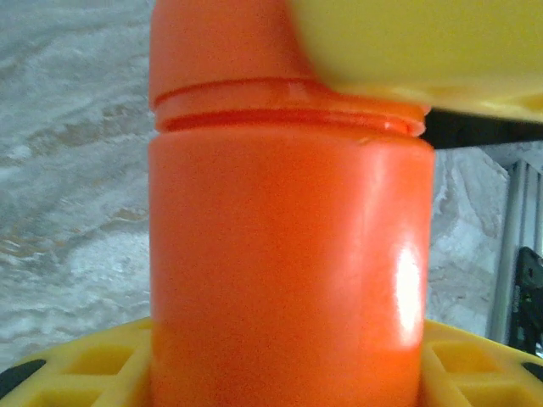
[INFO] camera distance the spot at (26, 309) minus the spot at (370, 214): 19.0 cm
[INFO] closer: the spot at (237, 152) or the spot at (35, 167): The spot at (237, 152)
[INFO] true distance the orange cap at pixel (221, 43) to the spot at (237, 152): 1.7 cm
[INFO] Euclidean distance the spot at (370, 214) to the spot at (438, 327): 4.0 cm
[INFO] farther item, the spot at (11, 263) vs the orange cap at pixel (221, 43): The spot at (11, 263)
